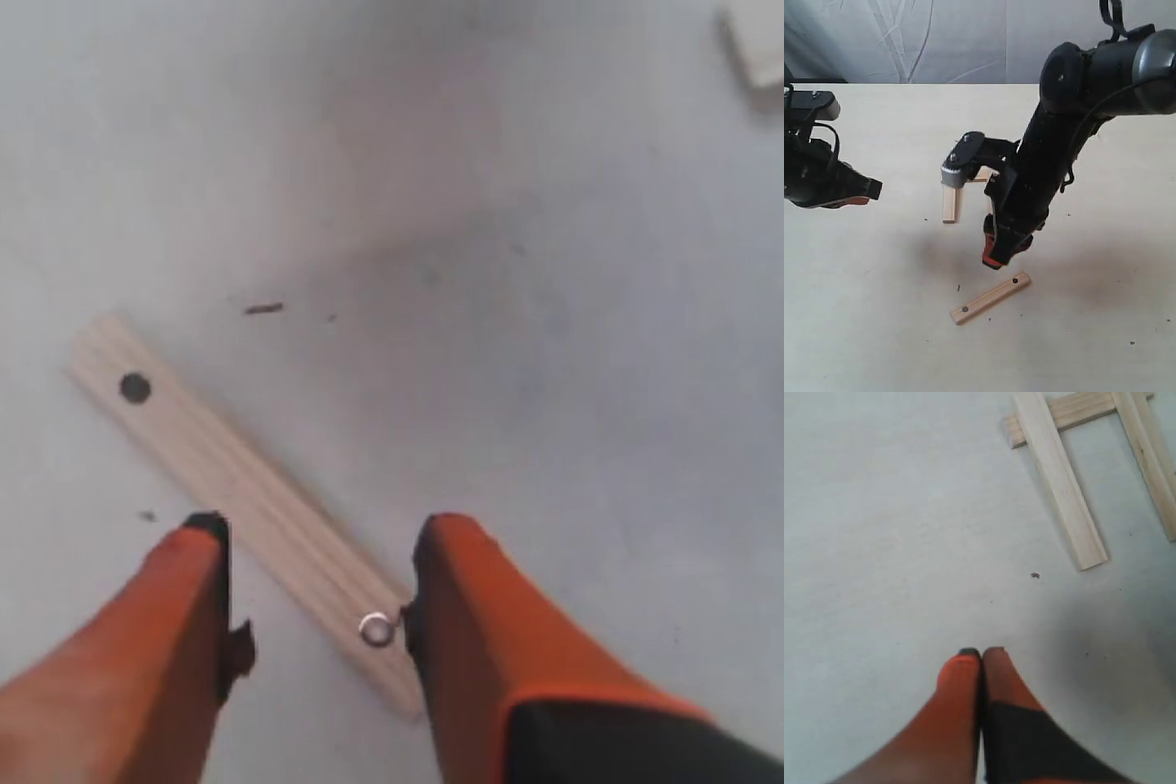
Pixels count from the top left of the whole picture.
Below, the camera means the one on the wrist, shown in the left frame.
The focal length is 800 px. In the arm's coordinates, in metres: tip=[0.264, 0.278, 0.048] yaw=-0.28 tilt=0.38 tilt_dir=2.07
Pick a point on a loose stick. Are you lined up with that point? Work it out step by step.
Loose stick: at (244, 492)
Where the gripper would land: (398, 482)
Offset right in the picture ≈ -0.035 m
Offset up in the picture ≈ -0.005 m
Picture right, in the arm's axes = (cos(yaw), sin(yaw)) = (cos(-0.28), sin(-0.28)) = (0.961, -0.276)
Picture up, in the arm's axes = (-sin(yaw), cos(yaw)) = (0.276, 0.961)
Move = offset right × picture right + offset up × picture up = -0.035 × (0.961, -0.276) + (-0.005) × (0.276, 0.961) = (-0.035, 0.005) m
Goal = tip + move = (0.264, 0.278) + (-0.035, 0.005) = (0.229, 0.283) m
Distance to move = √((-0.035)² + 0.005²) = 0.035 m
Lined up (within 0.02 m)? 0.035 ≥ 0.02, so no
